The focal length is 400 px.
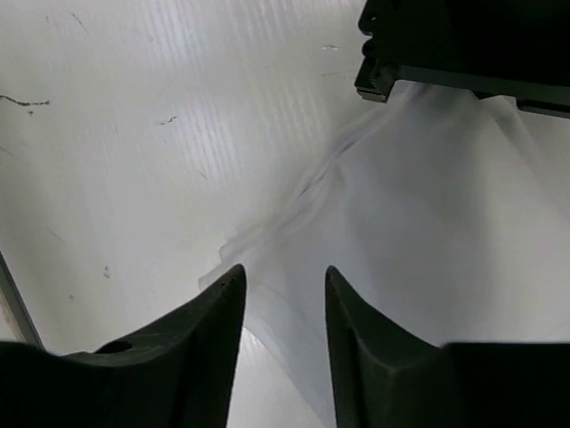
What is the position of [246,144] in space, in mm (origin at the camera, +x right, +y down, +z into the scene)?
(-23, -41, 239)

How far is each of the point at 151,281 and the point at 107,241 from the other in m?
0.041

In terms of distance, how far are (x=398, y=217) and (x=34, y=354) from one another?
211 mm

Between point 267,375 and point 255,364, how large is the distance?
0.012 metres

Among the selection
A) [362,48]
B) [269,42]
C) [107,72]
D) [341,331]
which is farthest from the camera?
[107,72]

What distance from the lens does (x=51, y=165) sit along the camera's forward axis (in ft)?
0.899

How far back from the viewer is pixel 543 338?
9.00 inches

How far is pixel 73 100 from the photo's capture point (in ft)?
0.843

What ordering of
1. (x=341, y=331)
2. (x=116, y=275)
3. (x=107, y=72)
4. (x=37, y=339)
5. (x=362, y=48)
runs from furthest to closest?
(x=37, y=339) → (x=116, y=275) → (x=107, y=72) → (x=362, y=48) → (x=341, y=331)

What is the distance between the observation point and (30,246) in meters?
0.297

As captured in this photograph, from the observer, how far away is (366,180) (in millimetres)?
228

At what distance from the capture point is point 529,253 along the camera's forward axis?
0.218m

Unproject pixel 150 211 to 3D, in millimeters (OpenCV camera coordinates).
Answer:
(-88, -2, 266)

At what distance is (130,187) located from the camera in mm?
265

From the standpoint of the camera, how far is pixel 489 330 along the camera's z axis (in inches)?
9.19

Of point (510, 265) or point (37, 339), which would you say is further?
point (37, 339)

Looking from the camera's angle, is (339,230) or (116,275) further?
(116,275)

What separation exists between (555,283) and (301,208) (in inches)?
5.95

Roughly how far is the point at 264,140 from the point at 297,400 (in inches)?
7.19

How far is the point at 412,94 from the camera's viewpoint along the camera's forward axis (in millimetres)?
210

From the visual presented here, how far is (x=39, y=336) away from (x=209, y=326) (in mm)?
297

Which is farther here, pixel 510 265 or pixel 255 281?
pixel 255 281

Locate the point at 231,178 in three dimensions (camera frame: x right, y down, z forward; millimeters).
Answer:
(-32, -21, 247)
